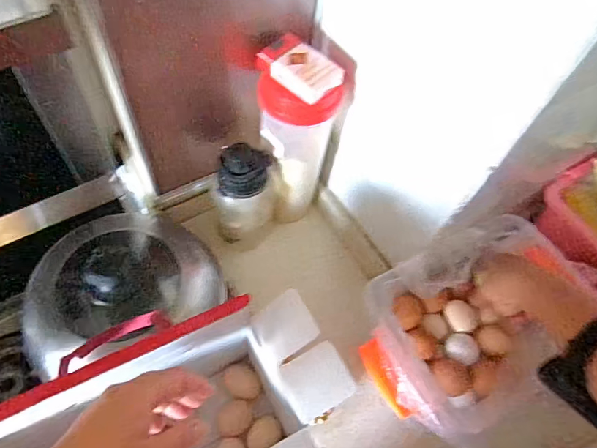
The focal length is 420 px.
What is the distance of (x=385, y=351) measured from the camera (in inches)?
18.82

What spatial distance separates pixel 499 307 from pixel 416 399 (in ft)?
0.649

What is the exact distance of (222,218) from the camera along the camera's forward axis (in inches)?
23.64

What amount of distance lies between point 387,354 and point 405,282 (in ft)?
0.293

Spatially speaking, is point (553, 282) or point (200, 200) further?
point (200, 200)

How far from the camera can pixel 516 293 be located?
56.6cm

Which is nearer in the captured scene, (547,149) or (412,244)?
(412,244)

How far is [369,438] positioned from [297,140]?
399mm

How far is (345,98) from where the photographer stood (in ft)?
1.718

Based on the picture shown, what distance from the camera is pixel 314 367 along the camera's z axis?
410 mm

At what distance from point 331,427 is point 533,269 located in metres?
0.330

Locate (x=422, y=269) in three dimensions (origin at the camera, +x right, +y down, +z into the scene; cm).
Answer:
(14.9, 5.4, 52.2)

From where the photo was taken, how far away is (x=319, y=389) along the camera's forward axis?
0.406 meters

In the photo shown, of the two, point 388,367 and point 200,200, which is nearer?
point 388,367

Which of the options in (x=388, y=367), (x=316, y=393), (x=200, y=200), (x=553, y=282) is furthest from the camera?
(x=200, y=200)

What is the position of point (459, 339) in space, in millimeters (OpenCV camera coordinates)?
(209, 149, 569)

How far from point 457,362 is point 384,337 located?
0.141m

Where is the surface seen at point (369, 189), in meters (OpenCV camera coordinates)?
(0.099, -0.048, 0.594)

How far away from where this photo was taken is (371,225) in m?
0.626

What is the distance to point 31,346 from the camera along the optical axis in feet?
1.636

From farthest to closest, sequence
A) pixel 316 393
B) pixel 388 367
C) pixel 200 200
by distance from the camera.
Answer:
1. pixel 200 200
2. pixel 388 367
3. pixel 316 393

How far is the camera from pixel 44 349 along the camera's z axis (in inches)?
19.50

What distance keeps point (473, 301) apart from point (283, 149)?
327 millimetres
